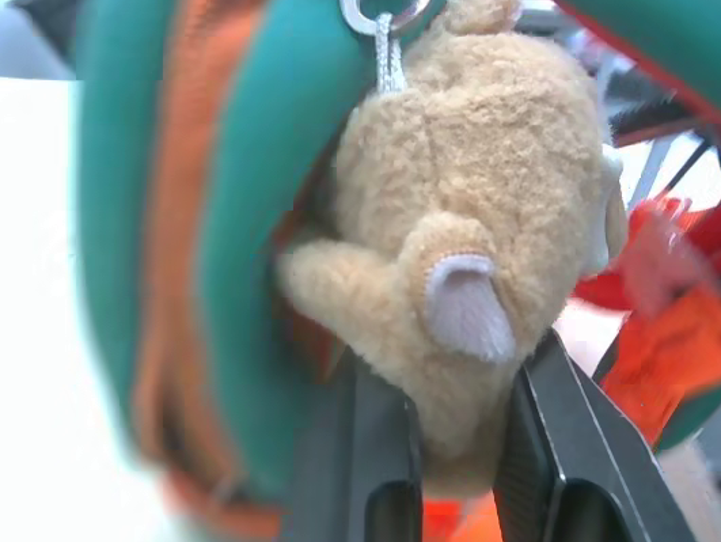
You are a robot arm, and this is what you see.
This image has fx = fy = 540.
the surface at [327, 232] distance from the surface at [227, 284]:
0.6 in.
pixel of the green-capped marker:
Not in this picture.
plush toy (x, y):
[469, 242]
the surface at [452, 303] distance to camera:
2.5 in.
